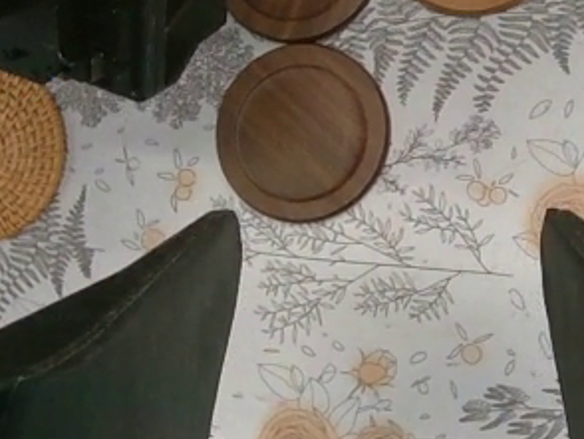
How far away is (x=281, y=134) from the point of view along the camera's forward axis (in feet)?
1.293

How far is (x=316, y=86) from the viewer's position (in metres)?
0.388

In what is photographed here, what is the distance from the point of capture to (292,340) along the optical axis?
0.398 meters

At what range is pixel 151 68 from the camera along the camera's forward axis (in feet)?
0.913

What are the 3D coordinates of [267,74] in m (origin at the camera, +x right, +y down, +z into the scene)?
(-0.012, -0.074, 0.397)

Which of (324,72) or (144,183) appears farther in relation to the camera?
(144,183)

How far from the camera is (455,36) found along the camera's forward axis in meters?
0.373

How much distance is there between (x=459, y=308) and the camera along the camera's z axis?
1.220ft

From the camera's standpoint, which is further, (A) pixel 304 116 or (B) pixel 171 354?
(A) pixel 304 116

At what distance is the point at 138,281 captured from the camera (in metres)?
0.112

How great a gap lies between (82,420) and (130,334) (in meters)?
0.014

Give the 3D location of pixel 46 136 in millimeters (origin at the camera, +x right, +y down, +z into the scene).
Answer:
(-130, -46, 436)

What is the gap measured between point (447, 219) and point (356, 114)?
0.068 metres

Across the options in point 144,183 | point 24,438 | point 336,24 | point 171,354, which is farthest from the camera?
point 144,183

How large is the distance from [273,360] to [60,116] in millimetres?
175

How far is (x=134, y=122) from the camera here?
42.7cm

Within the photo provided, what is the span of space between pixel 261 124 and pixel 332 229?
0.064 m

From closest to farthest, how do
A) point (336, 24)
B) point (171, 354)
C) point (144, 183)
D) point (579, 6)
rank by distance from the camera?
point (171, 354), point (579, 6), point (336, 24), point (144, 183)

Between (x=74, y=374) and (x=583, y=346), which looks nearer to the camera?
(x=74, y=374)

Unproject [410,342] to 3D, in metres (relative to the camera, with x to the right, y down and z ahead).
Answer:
(0.057, 0.059, 0.379)

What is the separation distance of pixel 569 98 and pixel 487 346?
12.4 cm

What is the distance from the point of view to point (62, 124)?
0.438 metres

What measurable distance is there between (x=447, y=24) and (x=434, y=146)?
6.1 cm
